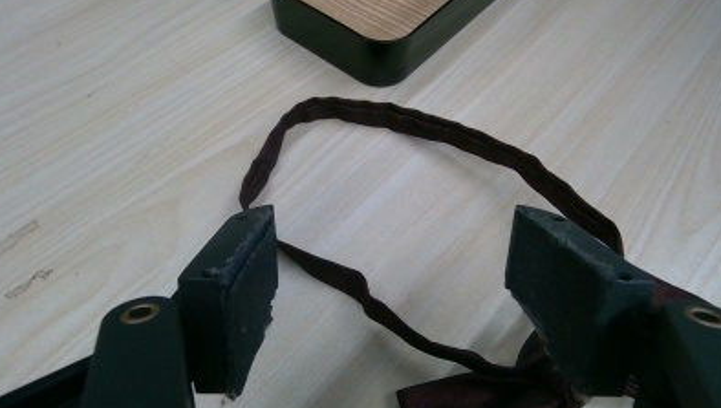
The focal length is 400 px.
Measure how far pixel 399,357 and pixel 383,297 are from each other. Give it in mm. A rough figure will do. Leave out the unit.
24
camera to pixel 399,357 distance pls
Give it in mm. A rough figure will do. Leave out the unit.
150
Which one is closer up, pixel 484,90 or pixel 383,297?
pixel 383,297
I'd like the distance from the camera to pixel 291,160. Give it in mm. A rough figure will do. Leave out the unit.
195
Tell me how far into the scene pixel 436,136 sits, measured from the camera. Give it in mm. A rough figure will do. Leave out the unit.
202
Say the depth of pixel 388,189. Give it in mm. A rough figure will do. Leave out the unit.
188
